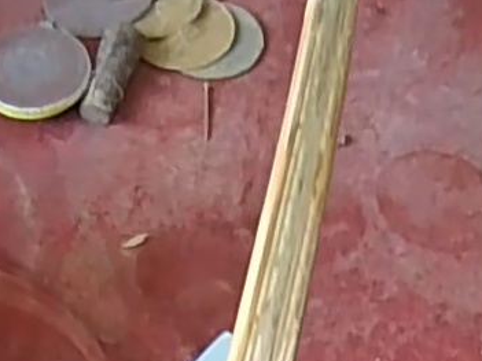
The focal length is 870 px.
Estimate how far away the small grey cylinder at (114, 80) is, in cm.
74.1
